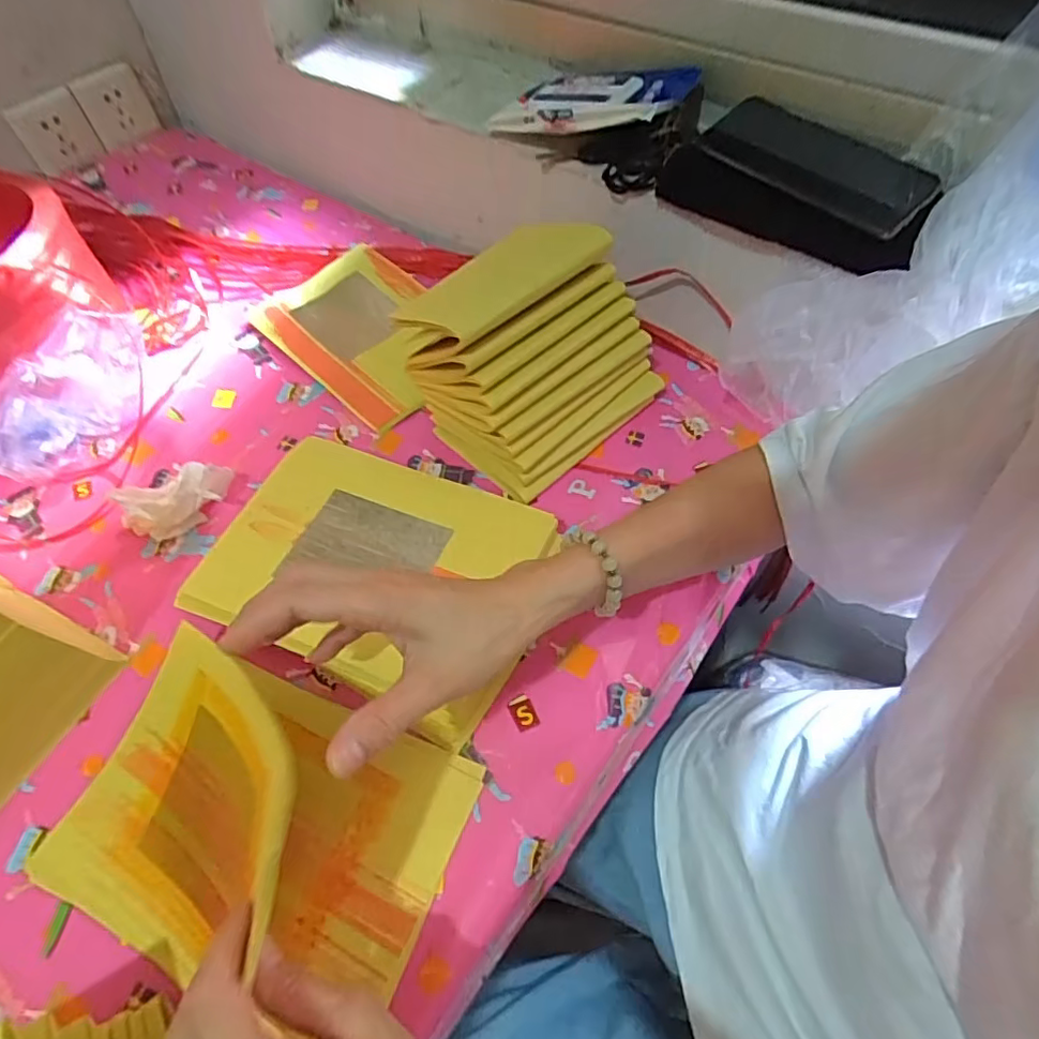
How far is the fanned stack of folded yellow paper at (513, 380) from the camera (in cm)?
51.4
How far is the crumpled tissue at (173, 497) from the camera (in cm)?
50.7
